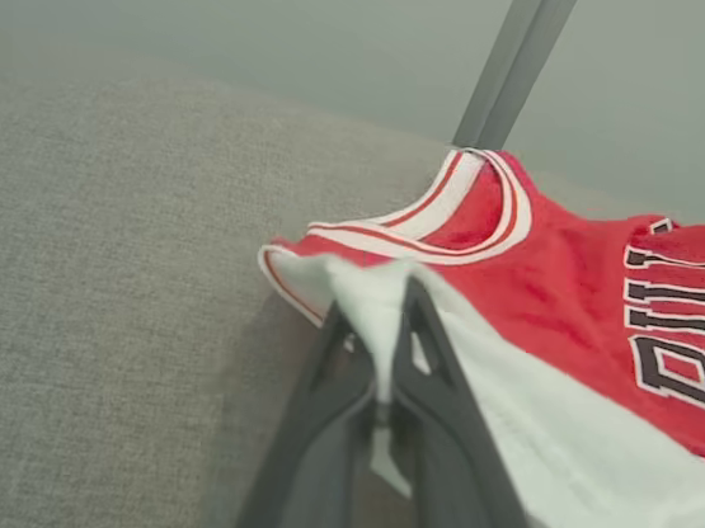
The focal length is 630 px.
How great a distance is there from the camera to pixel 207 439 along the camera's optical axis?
190 millimetres

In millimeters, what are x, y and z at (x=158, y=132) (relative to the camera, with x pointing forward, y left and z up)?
(318, 99, 67)

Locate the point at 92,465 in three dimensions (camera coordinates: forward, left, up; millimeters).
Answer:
(174, 73, -57)

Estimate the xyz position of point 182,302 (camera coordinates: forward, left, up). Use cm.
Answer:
(22.8, 6.2, -1.4)

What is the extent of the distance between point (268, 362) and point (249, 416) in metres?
0.024

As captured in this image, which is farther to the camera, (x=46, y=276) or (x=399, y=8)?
(x=399, y=8)

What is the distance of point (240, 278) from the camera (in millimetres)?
249

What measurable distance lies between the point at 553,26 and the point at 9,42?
19.28 inches

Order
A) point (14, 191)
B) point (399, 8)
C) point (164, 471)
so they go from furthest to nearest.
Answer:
point (399, 8)
point (14, 191)
point (164, 471)

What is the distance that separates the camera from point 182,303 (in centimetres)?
22.8

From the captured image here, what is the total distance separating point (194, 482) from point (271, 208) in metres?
0.145

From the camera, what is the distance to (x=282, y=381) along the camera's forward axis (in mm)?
215

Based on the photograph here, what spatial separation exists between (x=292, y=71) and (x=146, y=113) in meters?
0.327

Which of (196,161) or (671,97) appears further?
(671,97)

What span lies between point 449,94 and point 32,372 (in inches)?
21.68

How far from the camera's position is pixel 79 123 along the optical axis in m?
0.302

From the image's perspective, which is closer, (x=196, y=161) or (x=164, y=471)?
(x=164, y=471)

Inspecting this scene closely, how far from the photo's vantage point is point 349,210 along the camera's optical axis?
0.313 metres

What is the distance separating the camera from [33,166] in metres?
0.264

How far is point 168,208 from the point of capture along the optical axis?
0.269 m

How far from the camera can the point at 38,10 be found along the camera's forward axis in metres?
0.583

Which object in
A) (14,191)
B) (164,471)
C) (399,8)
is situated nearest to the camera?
(164,471)

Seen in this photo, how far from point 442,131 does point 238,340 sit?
51.0 centimetres
